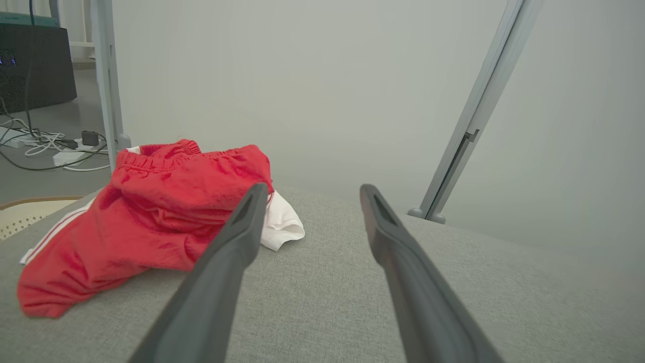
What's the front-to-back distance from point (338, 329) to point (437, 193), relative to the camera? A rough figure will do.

approximately 20 inches

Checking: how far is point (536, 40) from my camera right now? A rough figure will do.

approximately 21 inches

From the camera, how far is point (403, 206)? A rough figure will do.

approximately 29 inches

